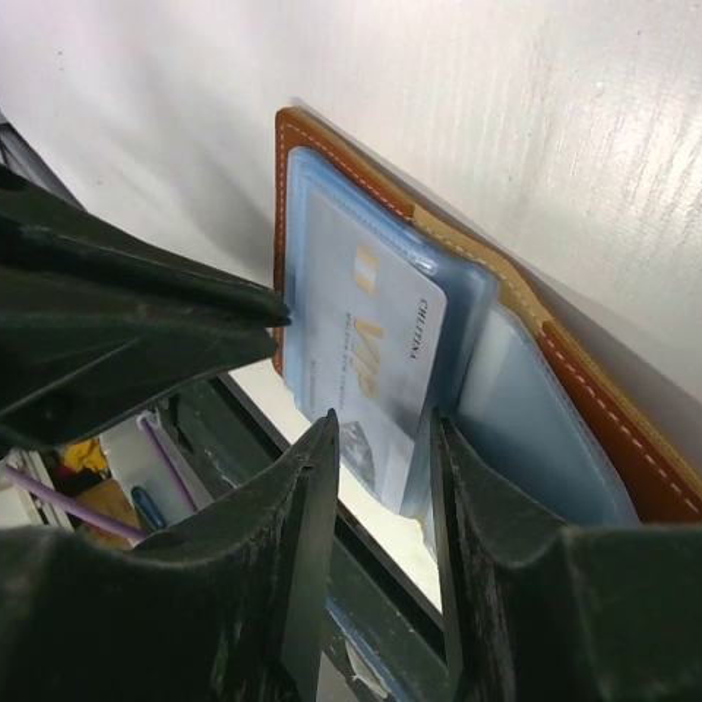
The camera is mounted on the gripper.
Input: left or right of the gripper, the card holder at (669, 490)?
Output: Right
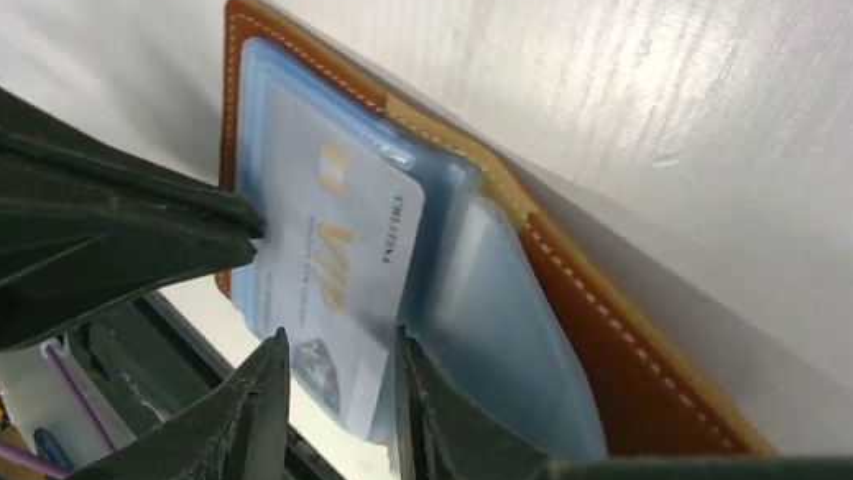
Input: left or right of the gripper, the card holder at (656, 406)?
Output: Right
